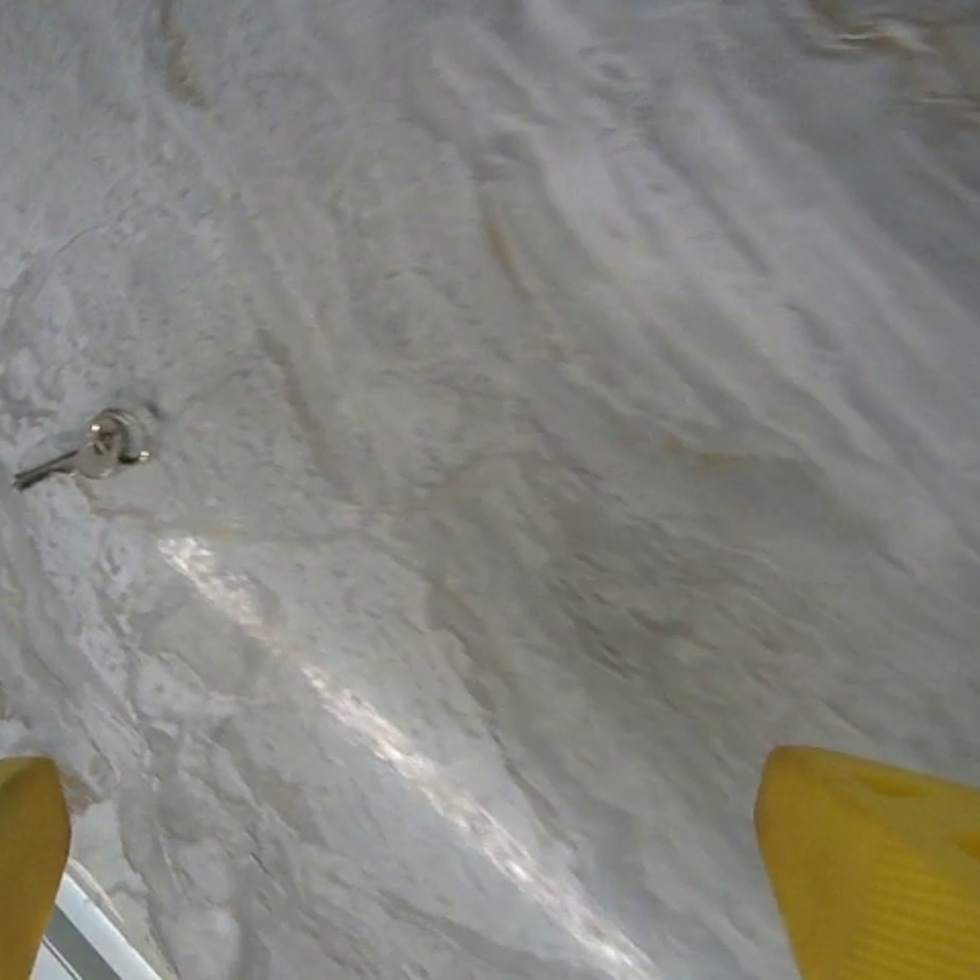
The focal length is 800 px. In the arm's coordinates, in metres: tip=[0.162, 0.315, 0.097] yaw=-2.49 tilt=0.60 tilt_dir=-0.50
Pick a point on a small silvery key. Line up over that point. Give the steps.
Small silvery key: at (113, 439)
Where the gripper would land: (514, 691)
Error right in the picture ~ -0.094 m
Error up in the picture ~ 0.059 m
Picture right, in the arm's axes = (cos(yaw), sin(yaw)) = (cos(-2.49), sin(-2.49)) = (-0.795, -0.606)
Picture up, in the arm's axes = (-sin(yaw), cos(yaw)) = (0.606, -0.795)
Move = error right * picture right + error up * picture up = -0.094 * (-0.795, -0.606) + 0.059 * (0.606, -0.795) = (0.110, 0.010) m
Goal = tip + move = (0.162, 0.315) + (0.110, 0.010) = (0.272, 0.325) m
Distance to move = sqrt(0.110**2 + 0.010**2) = 0.110 m
Lined up before moving (within 0.02 m)? 0.110 >= 0.02, so no
